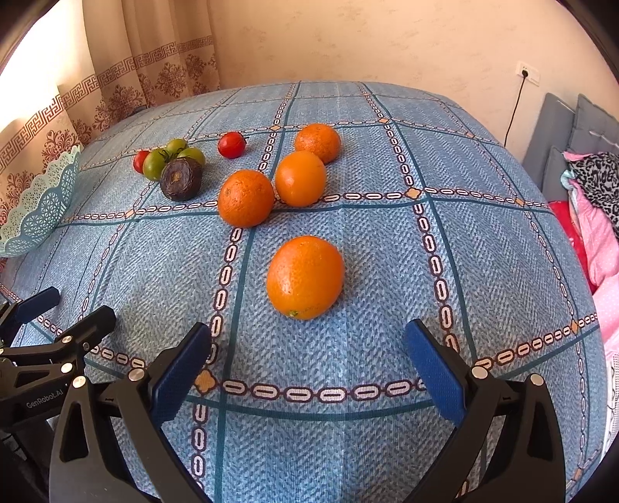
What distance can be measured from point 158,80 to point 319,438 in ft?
3.218

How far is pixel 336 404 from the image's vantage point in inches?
3.74

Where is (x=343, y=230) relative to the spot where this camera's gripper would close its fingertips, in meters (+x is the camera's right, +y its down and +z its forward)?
(0.022, -0.053, 0.023)

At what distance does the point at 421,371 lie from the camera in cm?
8.5

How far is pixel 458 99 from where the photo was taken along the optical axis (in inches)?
31.18

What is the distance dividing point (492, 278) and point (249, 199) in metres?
0.162

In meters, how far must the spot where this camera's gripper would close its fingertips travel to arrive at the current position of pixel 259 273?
0.041

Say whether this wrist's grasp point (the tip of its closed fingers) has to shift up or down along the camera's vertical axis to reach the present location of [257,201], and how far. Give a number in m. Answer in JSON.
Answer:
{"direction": "up", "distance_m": 0.070}

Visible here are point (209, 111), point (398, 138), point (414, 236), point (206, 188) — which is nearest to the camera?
point (414, 236)

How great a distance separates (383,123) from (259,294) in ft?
0.775

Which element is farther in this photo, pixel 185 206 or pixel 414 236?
pixel 185 206

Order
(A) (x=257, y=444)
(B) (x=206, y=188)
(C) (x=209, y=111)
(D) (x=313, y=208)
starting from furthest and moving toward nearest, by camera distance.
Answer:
(C) (x=209, y=111) > (B) (x=206, y=188) > (D) (x=313, y=208) > (A) (x=257, y=444)

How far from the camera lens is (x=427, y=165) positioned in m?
0.188

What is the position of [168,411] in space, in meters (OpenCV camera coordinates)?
(-0.049, 0.056, 0.061)

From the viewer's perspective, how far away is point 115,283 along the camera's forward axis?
0.139m

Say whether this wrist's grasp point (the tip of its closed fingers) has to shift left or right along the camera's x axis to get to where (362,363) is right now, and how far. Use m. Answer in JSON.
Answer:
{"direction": "right", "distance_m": 0.026}

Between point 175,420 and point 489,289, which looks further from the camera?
point 489,289

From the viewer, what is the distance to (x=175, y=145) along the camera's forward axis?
0.213 meters

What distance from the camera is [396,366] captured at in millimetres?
102

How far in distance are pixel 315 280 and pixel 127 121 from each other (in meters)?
0.634

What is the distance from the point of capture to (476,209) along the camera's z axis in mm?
152

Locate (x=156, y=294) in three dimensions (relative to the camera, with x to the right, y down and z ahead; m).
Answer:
(-0.100, 0.026, 0.133)

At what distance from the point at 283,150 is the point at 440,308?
197mm

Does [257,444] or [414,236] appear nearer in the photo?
[257,444]

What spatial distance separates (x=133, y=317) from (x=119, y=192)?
176mm

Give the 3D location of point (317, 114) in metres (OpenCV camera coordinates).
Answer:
(0.013, -0.180, 0.268)

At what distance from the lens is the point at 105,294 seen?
0.437 ft
